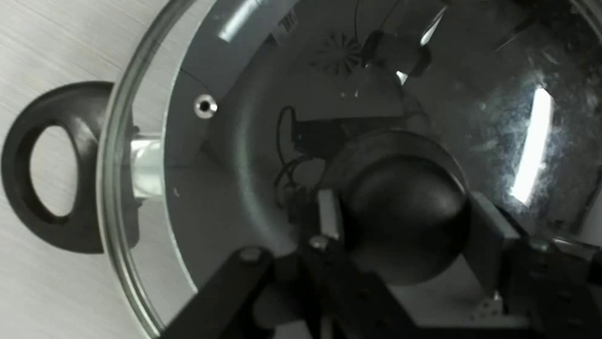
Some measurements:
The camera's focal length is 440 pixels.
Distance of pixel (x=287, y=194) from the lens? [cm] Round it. 22 cm
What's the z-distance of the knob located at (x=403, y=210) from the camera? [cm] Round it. 15 cm
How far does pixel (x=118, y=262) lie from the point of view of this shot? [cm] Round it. 22 cm
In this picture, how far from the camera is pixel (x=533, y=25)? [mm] 203 mm
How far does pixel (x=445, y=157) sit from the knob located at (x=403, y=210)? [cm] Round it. 3 cm
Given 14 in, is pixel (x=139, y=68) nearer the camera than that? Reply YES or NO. YES
